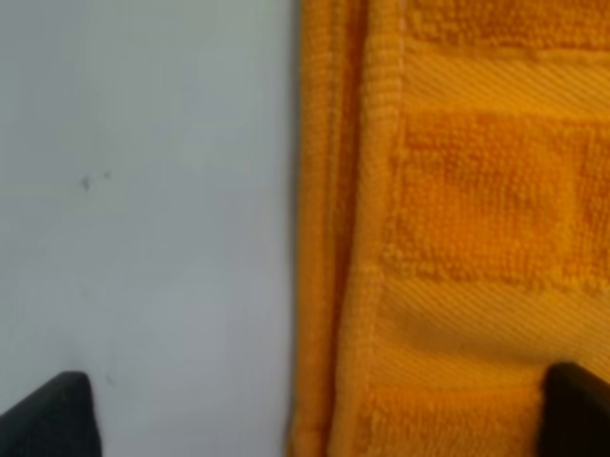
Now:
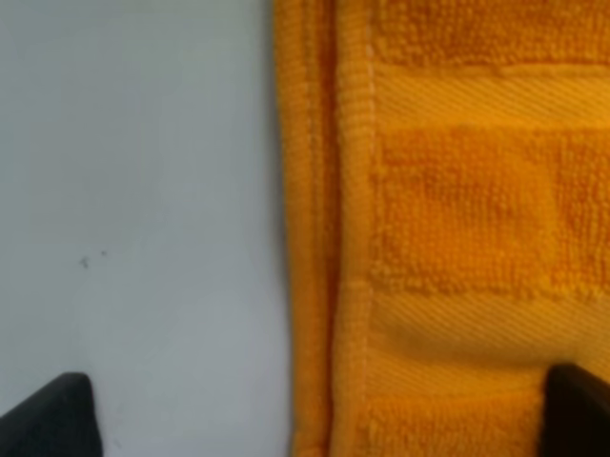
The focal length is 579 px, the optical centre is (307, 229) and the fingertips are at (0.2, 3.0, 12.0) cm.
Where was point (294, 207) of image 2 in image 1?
[307, 181]
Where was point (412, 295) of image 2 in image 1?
[423, 281]
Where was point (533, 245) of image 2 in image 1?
[549, 236]
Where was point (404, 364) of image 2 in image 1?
[410, 354]
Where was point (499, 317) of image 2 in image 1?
[509, 307]
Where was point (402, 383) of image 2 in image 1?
[407, 374]
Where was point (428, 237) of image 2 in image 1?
[443, 223]
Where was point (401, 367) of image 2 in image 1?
[407, 358]
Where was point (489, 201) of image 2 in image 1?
[508, 190]
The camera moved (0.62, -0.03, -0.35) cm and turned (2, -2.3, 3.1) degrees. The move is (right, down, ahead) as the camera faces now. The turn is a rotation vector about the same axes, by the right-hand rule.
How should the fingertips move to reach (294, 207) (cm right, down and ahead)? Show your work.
Same point in image 1: (307, 181)
Lens distortion: small
With the camera's turn undone = (307, 181) rotated by (-2, 2.3, -3.1) degrees = (328, 201)
Parallax in x = 328 - 294 = 34 px
Pixels from centre = 328 - 307 = 21 px
Depth = (focal length · move right - pixels from centre · move ahead) / parallax = (579 · 0.62 - 21 · (-0.35)) / 34 = (358.98 - (-7.35)) / 34 = 366.33 / 34 = 10.8 cm
Right of the camera = (x - centre x) · depth / focal length = (294 - 307) · 10.8 / 579 = -0.2 cm
Down from the camera = (y - centre y) · depth / focal length = (207 - 229) · 10.8 / 579 = -0.4 cm
From the fingertips = (right, down, depth) - fingertips = (-0.2, -0.4, 10.8) - (0.2, 3.0, 12.0) = (-0.4, -3.4, -1.2) cm
Between the fingers? no
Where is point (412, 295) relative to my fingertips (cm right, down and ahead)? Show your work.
Same point in image 1: (423, 281)
Lens distortion: small
With the camera's turn undone = (423, 281) rotated by (-2, 2.3, -3.1) degrees = (451, 295)
Parallax in x = 451 - 412 = 39 px
Pixels from centre = 451 - 307 = 144 px
Depth = (focal length · move right - pixels from centre · move ahead) / parallax = (579 · 0.62 - 144 · (-0.35)) / 39 = (358.98 - (-50.4)) / 39 = 409.38 / 39 = 10.5 cm
Right of the camera = (x - centre x) · depth / focal length = (412 - 307) · 10.5 / 579 = 1.9 cm
Down from the camera = (y - centre y) · depth / focal length = (295 - 229) · 10.5 / 579 = 1.2 cm
From the fingertips = (right, down, depth) - fingertips = (1.9, 1.2, 10.5) - (0.2, 3.0, 12.0) = (1.7, -1.8, -1.5) cm
Between the fingers? no
